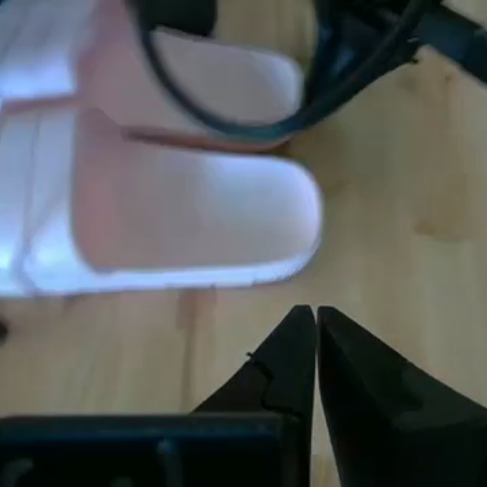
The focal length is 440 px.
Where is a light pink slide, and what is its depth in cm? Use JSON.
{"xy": [35, 204], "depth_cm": 22.2}
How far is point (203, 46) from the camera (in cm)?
30.1
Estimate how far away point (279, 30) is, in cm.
37.8
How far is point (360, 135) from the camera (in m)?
0.342
